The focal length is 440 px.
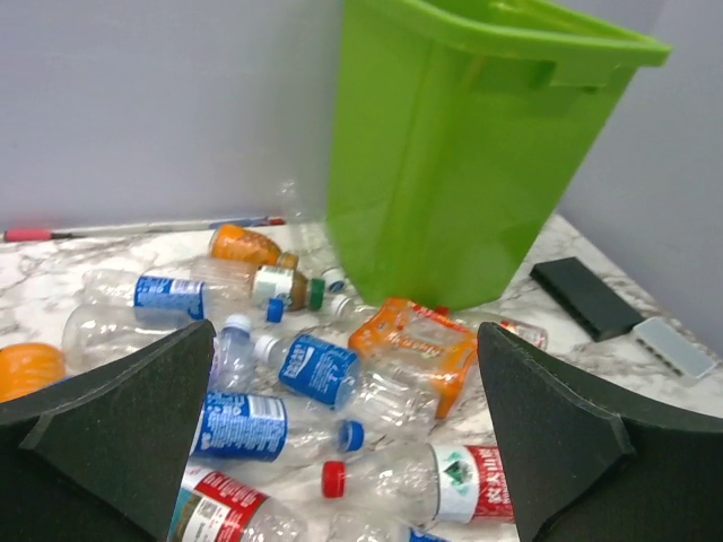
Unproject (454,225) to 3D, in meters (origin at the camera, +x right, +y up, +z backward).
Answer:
(0.105, 0.060, -0.519)

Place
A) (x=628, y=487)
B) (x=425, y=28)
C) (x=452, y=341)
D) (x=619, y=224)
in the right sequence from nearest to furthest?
(x=628, y=487) → (x=425, y=28) → (x=452, y=341) → (x=619, y=224)

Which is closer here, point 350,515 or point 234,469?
point 350,515

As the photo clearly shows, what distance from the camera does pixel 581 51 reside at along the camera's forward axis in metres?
0.394

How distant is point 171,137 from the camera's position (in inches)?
24.49

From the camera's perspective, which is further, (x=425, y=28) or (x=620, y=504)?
(x=425, y=28)

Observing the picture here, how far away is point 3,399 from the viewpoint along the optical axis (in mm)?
379

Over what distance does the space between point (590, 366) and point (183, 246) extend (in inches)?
24.15

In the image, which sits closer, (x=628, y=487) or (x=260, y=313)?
(x=628, y=487)

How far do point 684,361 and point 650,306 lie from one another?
14.4 centimetres

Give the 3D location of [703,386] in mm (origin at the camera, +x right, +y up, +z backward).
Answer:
(485, -158, -628)

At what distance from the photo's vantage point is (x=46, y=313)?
52.4 centimetres

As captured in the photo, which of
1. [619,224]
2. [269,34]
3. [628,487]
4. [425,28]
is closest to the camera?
[628,487]

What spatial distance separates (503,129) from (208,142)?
1.393 ft

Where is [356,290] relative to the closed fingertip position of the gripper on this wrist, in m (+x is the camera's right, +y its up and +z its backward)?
(-0.006, -0.002, -0.501)

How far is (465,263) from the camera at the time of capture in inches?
23.01

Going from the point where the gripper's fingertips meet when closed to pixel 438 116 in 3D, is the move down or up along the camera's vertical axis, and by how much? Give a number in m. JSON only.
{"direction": "up", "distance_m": 0.169}

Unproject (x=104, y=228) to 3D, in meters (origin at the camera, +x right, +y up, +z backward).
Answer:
(-0.392, 0.072, -0.660)

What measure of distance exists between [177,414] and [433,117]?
371 millimetres

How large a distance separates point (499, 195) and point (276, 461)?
1.241 feet

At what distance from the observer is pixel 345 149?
596mm

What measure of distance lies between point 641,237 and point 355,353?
0.644 m

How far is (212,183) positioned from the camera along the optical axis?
690 millimetres

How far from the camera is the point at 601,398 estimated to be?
0.084m

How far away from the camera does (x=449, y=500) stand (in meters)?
0.394

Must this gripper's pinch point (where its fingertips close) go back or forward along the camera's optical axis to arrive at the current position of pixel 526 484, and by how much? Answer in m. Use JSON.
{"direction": "back", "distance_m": 0.043}

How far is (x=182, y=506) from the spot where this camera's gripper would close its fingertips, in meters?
0.279
